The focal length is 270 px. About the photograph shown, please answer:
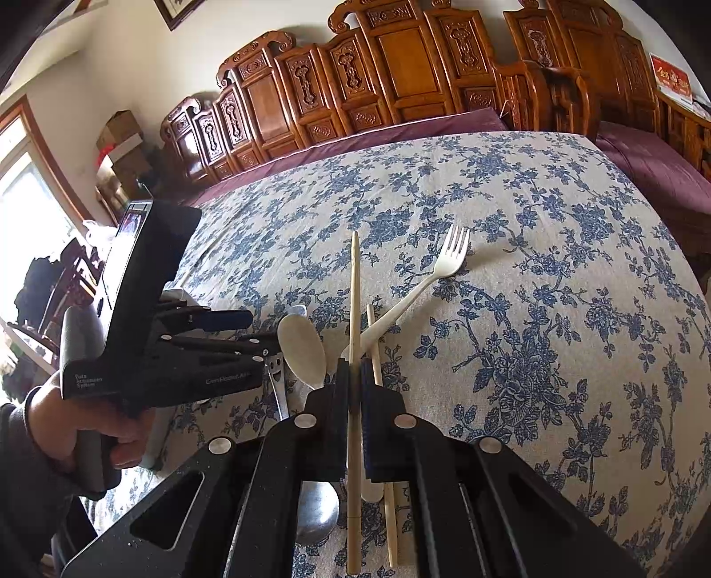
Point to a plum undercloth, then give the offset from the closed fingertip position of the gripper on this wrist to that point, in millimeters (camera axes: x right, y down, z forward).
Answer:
[399, 132], offset (162, -633, 707)

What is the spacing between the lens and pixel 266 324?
0.263 metres

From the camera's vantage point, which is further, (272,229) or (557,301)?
(272,229)

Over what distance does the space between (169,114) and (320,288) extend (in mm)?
1974

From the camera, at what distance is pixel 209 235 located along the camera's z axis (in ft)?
1.659

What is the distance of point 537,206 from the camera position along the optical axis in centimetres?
23.5

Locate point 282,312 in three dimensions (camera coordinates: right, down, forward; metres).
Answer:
(-0.070, 0.012, 0.266)

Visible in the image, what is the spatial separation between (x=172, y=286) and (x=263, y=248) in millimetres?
219

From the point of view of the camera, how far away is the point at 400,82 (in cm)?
83.2

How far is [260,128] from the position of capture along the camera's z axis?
1.159 m

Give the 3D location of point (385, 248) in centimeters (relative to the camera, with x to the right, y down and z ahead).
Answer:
(3.2, -5.3, 27.4)

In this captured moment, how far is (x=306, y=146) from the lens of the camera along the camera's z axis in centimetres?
116.1

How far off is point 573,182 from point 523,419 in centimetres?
30.1

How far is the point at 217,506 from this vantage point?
0.153 feet

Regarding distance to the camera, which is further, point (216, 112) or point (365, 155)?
point (216, 112)

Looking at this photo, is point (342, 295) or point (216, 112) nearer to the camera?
point (342, 295)

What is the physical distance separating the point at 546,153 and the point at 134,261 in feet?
1.607

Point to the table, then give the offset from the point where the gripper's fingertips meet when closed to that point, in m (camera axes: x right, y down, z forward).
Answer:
[556,248], offset (0.181, -0.083, 0.066)

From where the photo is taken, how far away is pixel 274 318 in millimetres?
265

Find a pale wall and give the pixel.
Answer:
(147, 66)
